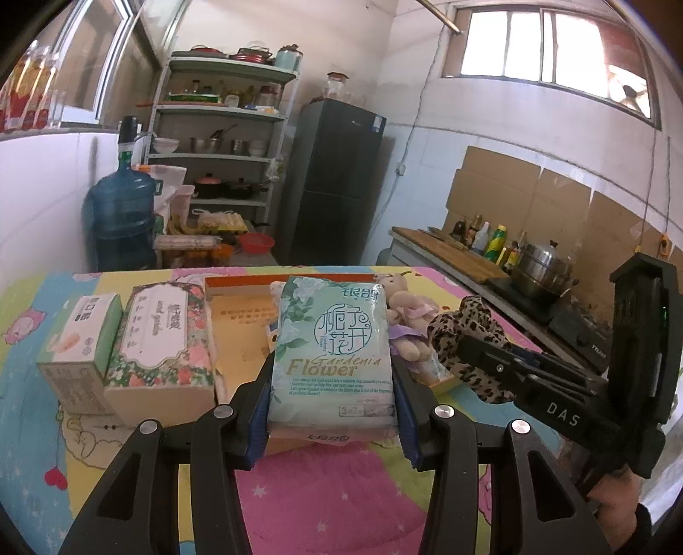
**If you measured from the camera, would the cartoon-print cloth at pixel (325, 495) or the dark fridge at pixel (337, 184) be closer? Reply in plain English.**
Between the cartoon-print cloth at pixel (325, 495) and the dark fridge at pixel (337, 184), the one closer to the camera is the cartoon-print cloth.

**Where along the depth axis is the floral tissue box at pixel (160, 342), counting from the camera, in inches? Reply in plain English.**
Seen from the camera, the floral tissue box at pixel (160, 342) lies at a depth of 6.5 in.

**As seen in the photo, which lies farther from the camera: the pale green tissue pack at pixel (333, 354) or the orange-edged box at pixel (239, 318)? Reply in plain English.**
Between the pale green tissue pack at pixel (333, 354) and the orange-edged box at pixel (239, 318), the more distant from the lens is the orange-edged box.

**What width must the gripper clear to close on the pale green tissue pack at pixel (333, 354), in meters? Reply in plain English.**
The pale green tissue pack at pixel (333, 354) measures 0.047 m across.

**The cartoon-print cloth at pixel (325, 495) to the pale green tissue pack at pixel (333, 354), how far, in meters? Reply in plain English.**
The direct distance between the cartoon-print cloth at pixel (325, 495) and the pale green tissue pack at pixel (333, 354) works out to 0.132 m.

